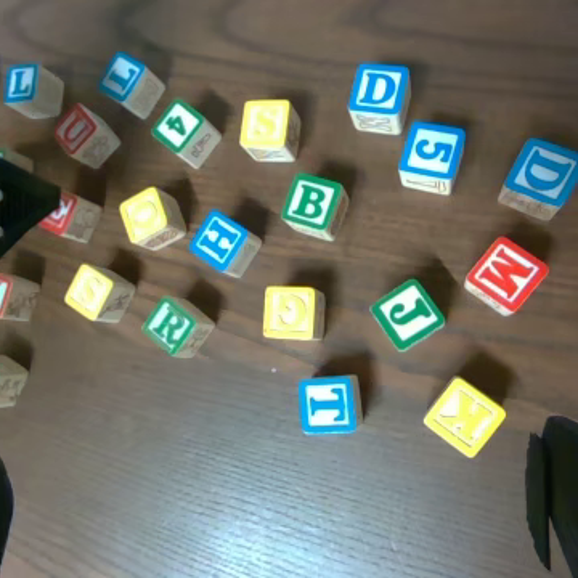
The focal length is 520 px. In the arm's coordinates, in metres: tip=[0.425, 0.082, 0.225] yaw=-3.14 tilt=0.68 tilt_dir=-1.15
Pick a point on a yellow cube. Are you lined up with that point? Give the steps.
Yellow cube: pixel (464, 416)
Going straight down, the gripper lands at: (377, 414)
Offset right in the image ≈ 0.047 m
Offset up in the image ≈ 0.002 m
Image right, in the arm's axes = (cos(yaw), sin(yaw)) = (cos(-3.14), sin(-3.14)) = (-1.000, -0.002)
Image up, in the arm's axes = (-sin(yaw), cos(yaw)) = (0.002, -1.000)
Move = offset right × image right + offset up × image up = 0.047 × (-1.000, -0.002) + 0.002 × (0.002, -1.000) = (-0.047, -0.002) m
Goal = tip + move = (0.425, 0.082) + (-0.047, -0.002) = (0.378, 0.080) m
Length of the move = √((-0.047)² + (-0.002)²) = 0.047 m
Lined up (within 0.02 m)? 0.047 ≥ 0.02, so no
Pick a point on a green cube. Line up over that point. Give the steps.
Green cube: pixel (318, 199)
Going straight down, the gripper lands at: (377, 414)
Offset right in the image ≈ -0.027 m
Offset up in the image ≈ 0.124 m
Image right, in the arm's axes = (cos(yaw), sin(yaw)) = (cos(-3.14), sin(-3.14)) = (-1.000, -0.002)
Image up, in the arm's axes = (-sin(yaw), cos(yaw)) = (0.002, -1.000)
Move = offset right × image right + offset up × image up = -0.027 × (-1.000, -0.002) + 0.124 × (0.002, -1.000) = (0.027, -0.124) m
Goal = tip + move = (0.425, 0.082) + (0.027, -0.124) = (0.452, -0.042) m
Length of the move = √(0.027² + (-0.124)²) = 0.127 m
Lined up before the move (within 0.02 m)? 0.127 ≥ 0.02, so no
